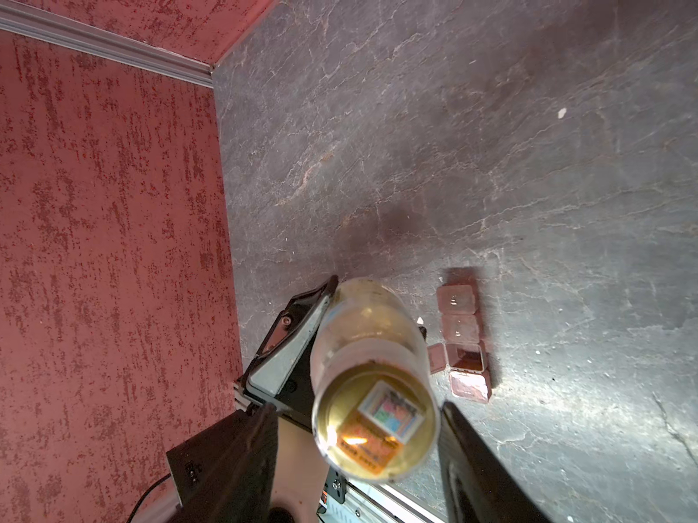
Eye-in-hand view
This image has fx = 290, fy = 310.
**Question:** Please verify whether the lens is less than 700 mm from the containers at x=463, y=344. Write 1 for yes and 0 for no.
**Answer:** 1

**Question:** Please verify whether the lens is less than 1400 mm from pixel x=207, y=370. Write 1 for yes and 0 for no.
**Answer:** 1

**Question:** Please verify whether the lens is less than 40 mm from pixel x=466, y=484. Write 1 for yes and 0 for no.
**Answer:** 0

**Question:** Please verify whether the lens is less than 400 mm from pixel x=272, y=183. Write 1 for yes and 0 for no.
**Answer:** 0

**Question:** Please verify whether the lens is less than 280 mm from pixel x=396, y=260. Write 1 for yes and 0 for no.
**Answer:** 0

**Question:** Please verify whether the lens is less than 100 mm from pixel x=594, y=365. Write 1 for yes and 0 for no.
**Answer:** 0

